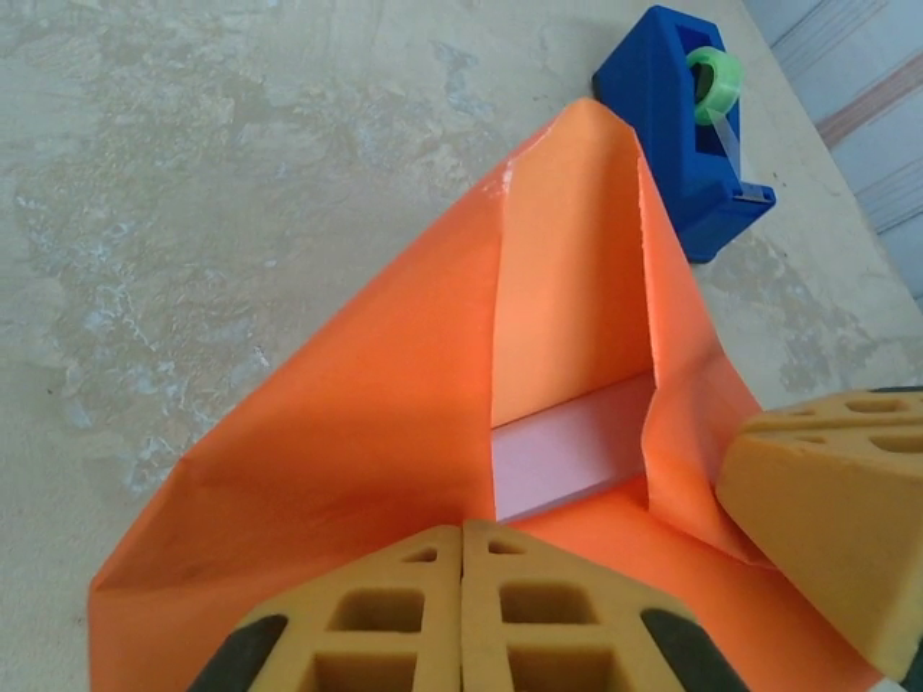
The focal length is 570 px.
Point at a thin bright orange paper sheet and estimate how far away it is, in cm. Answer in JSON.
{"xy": [550, 291], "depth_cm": 11.4}
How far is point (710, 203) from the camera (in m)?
0.328
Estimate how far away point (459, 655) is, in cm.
5.7
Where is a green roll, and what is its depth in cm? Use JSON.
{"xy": [718, 71], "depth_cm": 34.2}
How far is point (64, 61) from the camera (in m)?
0.258
